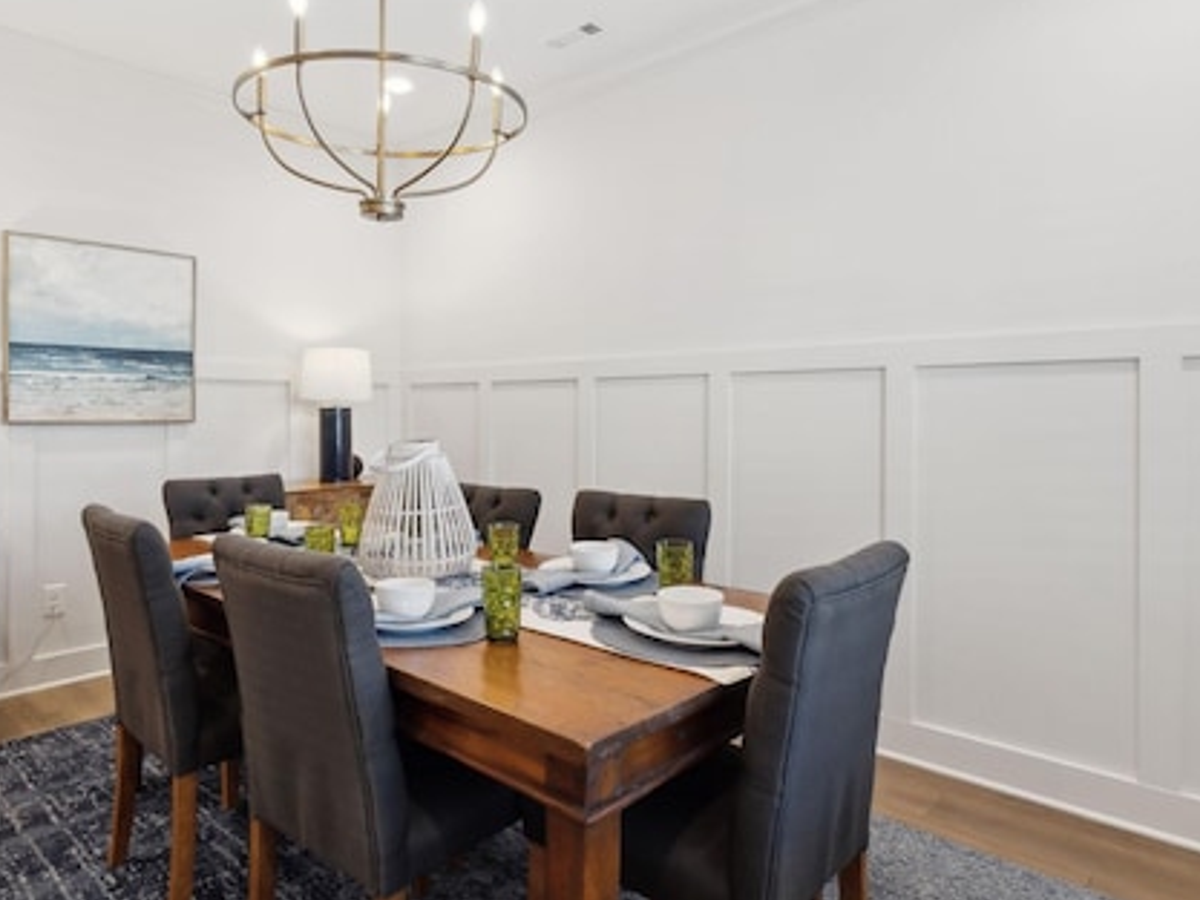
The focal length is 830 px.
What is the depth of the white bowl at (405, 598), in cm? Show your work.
Endpoints: (374, 597), (435, 597)
Actual size ≈ 12.9 cm
Size in pixels = 435 − 374 = 61 px
Distance from the camera = focal length × actual size / size in pixels = 830 × 12.9 / 61 = 175.5 cm
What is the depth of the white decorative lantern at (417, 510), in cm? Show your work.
Endpoints: (420, 441), (420, 577)
Actual size ≈ 34.3 cm
Size in pixels = 577 − 441 = 136 px
Distance from the camera = focal length × actual size / size in pixels = 830 × 34.3 / 136 = 209.3 cm
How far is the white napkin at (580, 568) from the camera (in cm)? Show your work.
Endpoints: (522, 577), (650, 566)
Actual size ≈ 32.9 cm
Size in pixels = √((650 − 522)² + (577 − 566)²) = 128 px
Distance from the camera = focal length × actual size / size in pixels = 830 × 32.9 / 128 = 213.3 cm
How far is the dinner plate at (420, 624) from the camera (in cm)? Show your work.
Endpoints: (374, 623), (475, 613)
Actual size ≈ 21.0 cm
Size in pixels = √((475 − 374)² + (623 − 613)²) = 101 px
Distance from the camera = focal length × actual size / size in pixels = 830 × 21.0 / 101 = 172.6 cm
